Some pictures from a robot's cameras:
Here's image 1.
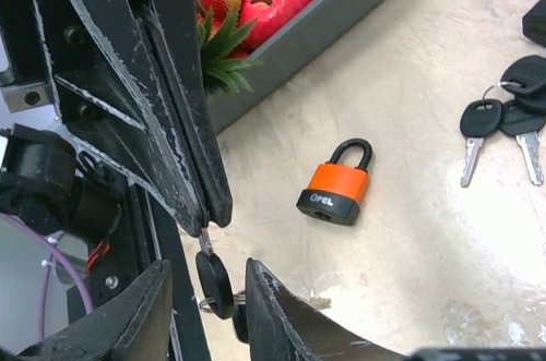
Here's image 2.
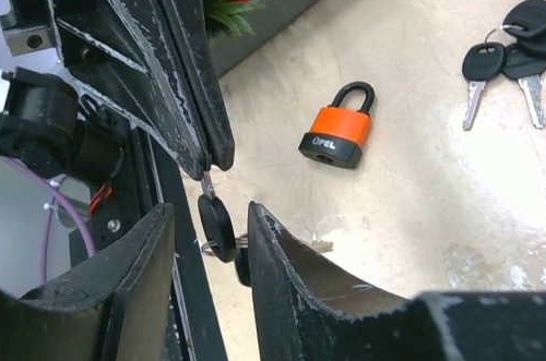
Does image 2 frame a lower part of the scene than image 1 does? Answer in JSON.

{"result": "yes"}

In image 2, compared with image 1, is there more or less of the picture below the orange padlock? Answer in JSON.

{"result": "more"}

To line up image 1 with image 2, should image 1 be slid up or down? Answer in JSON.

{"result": "up"}

